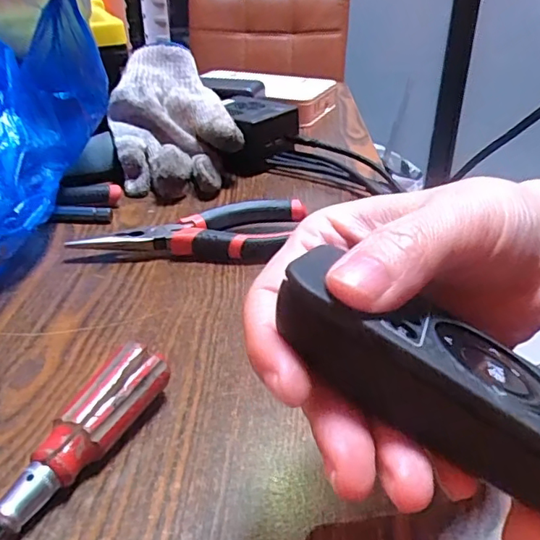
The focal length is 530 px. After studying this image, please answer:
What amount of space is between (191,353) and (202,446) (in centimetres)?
6.0

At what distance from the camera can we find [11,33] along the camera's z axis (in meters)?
0.473

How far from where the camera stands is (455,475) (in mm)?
119

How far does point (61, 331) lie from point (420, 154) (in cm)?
170.2

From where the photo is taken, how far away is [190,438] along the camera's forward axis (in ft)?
0.725

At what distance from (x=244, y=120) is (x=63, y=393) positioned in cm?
30.4

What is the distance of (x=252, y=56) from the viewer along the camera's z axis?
1415 mm

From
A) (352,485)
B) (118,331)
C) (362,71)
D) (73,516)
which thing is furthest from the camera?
(362,71)

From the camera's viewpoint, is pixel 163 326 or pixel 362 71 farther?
pixel 362 71

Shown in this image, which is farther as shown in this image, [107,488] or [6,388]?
[6,388]

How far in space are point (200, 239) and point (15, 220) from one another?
4.36 inches

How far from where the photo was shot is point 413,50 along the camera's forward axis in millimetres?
1570

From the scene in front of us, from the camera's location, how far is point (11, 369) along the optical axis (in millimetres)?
256

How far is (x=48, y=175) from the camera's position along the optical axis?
1.213ft

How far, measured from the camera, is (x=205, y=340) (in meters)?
0.277

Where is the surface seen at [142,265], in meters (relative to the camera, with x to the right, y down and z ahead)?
(-0.082, -0.003, 0.342)

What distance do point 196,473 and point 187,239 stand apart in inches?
6.81

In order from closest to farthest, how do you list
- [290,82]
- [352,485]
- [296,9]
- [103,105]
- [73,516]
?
[352,485], [73,516], [103,105], [290,82], [296,9]

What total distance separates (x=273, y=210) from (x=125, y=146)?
15.7 cm

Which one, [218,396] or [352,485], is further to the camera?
[218,396]

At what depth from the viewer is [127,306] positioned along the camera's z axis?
0.302 m

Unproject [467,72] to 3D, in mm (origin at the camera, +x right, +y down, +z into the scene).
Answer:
(649, -646, 1741)

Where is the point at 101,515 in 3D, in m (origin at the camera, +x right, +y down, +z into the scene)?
(-0.060, 0.088, 0.189)
